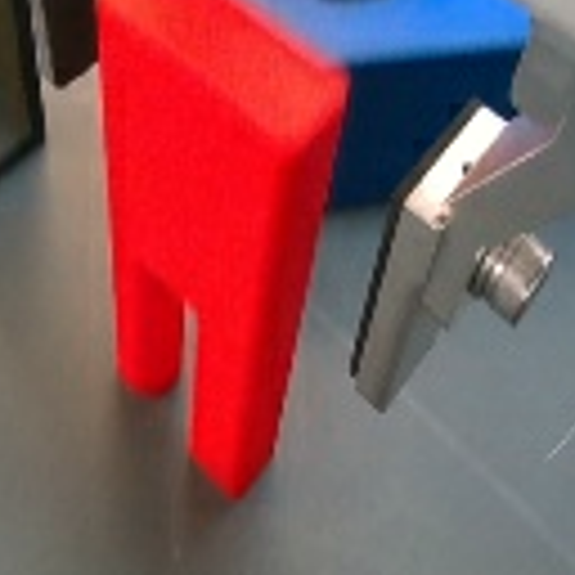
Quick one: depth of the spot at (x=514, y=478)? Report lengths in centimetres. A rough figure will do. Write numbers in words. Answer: Twenty-one centimetres
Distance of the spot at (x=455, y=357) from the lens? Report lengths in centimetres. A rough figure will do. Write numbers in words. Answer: Twenty-three centimetres
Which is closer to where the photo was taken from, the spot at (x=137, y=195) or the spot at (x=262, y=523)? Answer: The spot at (x=137, y=195)
